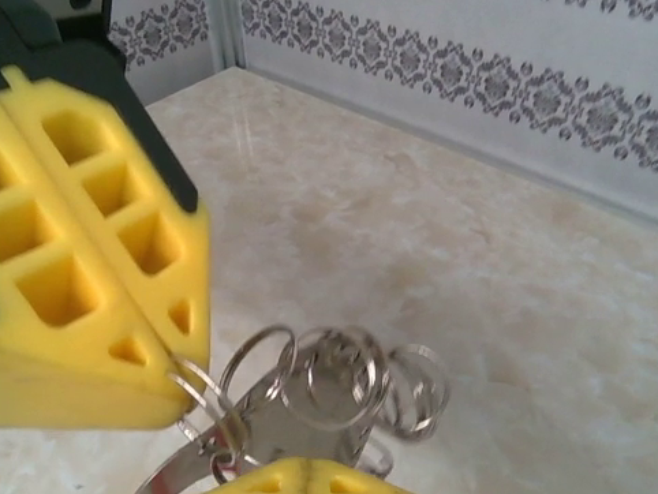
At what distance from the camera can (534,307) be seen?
18.54 inches

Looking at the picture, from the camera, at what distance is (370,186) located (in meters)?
0.611

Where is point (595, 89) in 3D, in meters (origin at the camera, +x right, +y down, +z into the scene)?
(0.269, -0.159, 0.564)

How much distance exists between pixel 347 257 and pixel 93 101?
1.416 ft

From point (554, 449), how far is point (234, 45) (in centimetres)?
76.1

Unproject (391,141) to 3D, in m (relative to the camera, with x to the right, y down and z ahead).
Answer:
(0.076, -0.131, 0.683)

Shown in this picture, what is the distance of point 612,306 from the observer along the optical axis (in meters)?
0.471

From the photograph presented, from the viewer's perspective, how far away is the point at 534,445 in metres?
0.374

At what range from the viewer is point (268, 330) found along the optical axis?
0.441m

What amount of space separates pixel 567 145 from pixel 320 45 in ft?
1.208

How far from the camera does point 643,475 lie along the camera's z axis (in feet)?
1.171

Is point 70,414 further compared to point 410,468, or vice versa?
point 410,468

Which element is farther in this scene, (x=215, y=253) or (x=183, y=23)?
(x=183, y=23)

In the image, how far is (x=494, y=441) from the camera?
14.82 inches

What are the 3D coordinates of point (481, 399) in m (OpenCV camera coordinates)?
(0.115, 0.115, 0.403)

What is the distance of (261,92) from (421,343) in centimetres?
49.9

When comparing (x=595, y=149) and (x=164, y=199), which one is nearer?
(x=164, y=199)

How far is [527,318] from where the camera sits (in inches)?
18.22

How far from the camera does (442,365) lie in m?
0.427

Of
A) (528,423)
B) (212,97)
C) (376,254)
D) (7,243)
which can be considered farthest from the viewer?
(212,97)

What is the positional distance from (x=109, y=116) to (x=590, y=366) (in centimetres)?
42.4

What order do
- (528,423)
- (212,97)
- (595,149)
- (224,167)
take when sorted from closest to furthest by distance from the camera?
1. (528,423)
2. (595,149)
3. (224,167)
4. (212,97)
